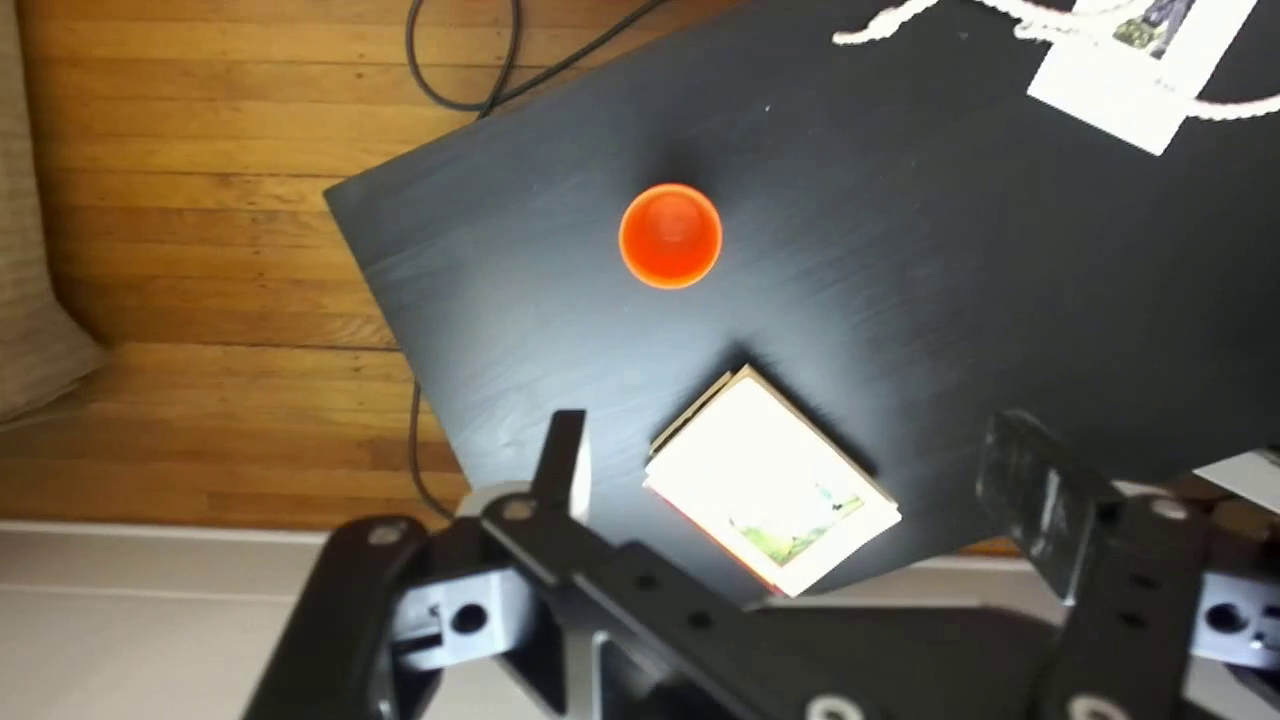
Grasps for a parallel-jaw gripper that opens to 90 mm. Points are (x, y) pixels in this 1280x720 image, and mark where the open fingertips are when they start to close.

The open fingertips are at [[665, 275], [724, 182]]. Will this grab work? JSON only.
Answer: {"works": false, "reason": "finger_hits_object"}

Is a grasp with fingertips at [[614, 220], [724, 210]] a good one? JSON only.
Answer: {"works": true}

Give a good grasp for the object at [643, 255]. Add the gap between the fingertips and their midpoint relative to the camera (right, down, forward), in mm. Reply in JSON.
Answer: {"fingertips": [[618, 256], [724, 255]], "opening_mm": 88, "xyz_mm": [22, -88, 607]}

